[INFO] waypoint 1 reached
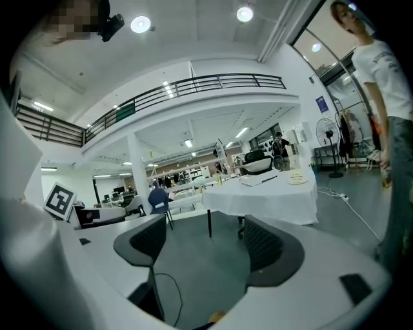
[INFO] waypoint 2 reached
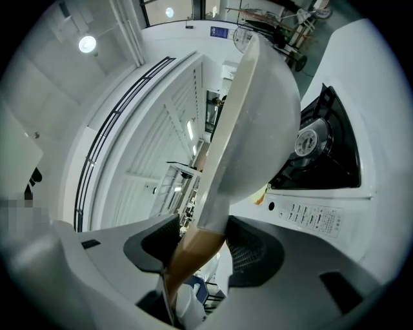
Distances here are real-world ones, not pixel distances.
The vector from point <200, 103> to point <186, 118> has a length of 1.07 meters.
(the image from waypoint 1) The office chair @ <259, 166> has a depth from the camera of 0.88 meters.
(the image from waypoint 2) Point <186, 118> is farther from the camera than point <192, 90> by 0.61 meters.
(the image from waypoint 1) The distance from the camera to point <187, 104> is 2.13 meters.
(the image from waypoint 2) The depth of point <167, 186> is 1.71 meters.
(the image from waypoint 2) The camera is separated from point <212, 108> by 4.14 meters.
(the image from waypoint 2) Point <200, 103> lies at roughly 3.94 meters from the camera.
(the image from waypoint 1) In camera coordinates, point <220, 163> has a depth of 2.68 meters.
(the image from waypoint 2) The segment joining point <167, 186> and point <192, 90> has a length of 3.60 meters.
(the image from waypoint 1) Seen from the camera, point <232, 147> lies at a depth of 5.99 meters.
